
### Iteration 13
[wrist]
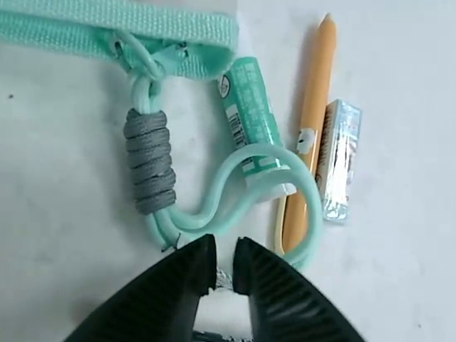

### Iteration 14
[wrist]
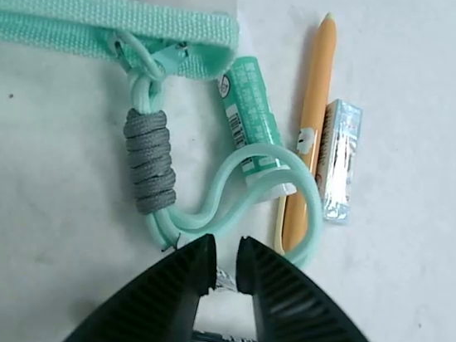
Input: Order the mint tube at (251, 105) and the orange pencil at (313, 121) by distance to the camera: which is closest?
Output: mint tube
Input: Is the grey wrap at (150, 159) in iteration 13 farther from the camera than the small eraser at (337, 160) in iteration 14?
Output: No.
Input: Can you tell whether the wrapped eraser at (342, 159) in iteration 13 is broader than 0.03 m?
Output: No.
